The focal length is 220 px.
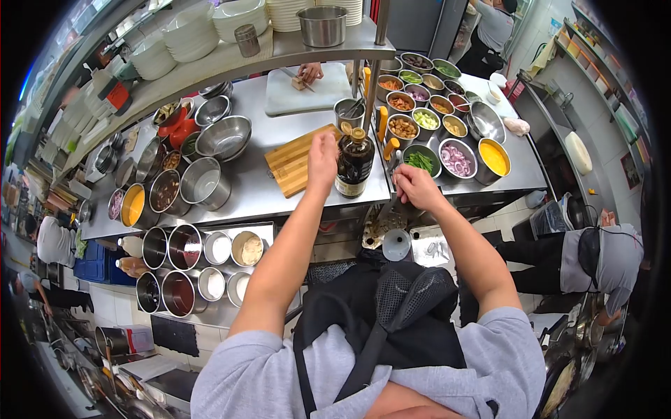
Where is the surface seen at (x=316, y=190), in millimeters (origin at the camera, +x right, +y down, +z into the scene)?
(-27, -40, 399)

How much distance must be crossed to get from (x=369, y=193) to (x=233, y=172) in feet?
1.734

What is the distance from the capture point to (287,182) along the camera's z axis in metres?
0.713

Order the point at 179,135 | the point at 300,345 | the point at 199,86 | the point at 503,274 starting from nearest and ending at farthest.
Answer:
the point at 300,345 < the point at 503,274 < the point at 199,86 < the point at 179,135

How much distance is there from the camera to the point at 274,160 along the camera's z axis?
29.63 inches

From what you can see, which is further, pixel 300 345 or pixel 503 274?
pixel 503 274

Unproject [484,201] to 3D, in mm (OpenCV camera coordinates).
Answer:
(1341, -90, 1528)

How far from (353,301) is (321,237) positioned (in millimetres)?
1208

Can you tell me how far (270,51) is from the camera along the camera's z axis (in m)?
0.403

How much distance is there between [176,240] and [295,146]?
0.617m

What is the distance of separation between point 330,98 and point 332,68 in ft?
0.773

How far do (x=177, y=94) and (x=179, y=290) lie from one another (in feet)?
2.649

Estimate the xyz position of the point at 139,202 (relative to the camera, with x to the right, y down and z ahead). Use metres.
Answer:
(-0.868, -0.042, 0.683)

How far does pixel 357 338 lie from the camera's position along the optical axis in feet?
0.727

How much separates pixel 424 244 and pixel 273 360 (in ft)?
3.742

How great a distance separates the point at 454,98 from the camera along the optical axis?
82.2 cm

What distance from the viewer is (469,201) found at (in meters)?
1.513

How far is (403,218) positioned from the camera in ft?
3.953

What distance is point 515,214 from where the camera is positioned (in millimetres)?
1657

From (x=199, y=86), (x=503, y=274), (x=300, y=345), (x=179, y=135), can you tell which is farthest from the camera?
(x=179, y=135)

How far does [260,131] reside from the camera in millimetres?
893

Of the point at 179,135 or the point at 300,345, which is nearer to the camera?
the point at 300,345
